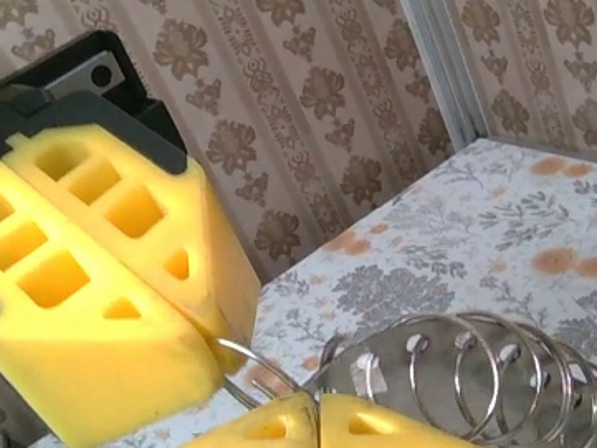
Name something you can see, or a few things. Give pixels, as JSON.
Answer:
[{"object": "keyring", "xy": [257, 364]}]

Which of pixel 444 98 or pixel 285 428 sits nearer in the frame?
pixel 285 428

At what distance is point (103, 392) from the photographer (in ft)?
0.365

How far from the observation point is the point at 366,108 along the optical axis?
0.875 m

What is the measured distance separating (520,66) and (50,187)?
769 mm

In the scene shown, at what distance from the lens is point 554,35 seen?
0.717 meters

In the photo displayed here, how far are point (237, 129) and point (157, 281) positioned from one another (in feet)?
2.325

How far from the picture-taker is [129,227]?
124mm

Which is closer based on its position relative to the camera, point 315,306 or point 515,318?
point 515,318

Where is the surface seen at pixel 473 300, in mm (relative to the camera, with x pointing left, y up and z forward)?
(-167, -72, 618)

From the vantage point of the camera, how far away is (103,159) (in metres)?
0.132

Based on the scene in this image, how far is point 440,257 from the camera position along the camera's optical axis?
0.697 m

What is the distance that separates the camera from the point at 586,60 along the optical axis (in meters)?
0.698

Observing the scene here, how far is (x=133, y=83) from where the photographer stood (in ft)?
0.603

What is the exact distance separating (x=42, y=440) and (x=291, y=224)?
391 millimetres

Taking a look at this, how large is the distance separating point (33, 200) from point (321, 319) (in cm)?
58.7

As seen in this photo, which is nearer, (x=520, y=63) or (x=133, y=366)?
(x=133, y=366)

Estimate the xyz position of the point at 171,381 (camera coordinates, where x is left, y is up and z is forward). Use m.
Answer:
(0.021, -0.026, 0.109)
